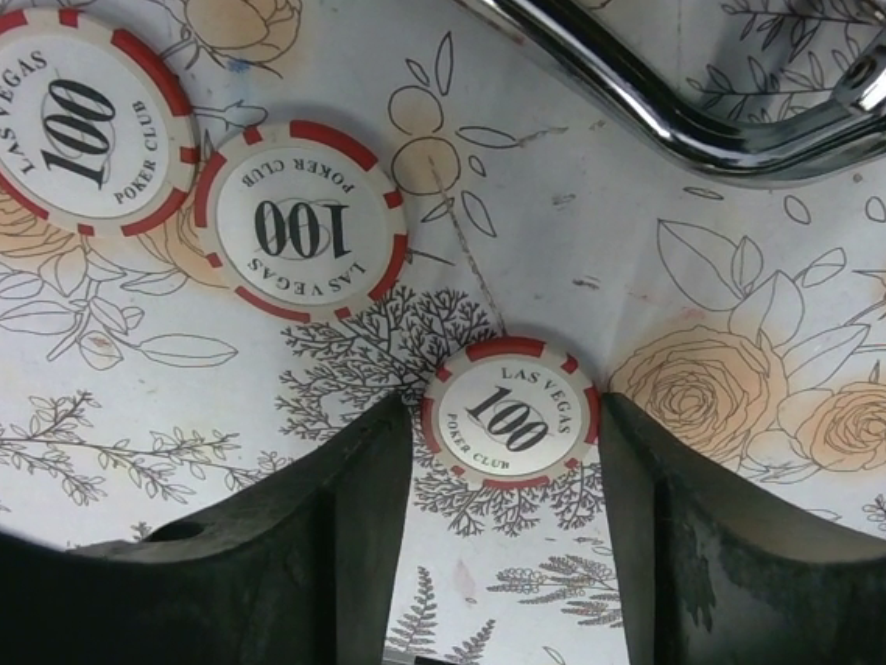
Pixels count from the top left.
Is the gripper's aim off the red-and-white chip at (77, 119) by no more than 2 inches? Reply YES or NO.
NO.
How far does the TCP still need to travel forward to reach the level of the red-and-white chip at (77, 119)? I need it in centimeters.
2.1 centimeters ahead.
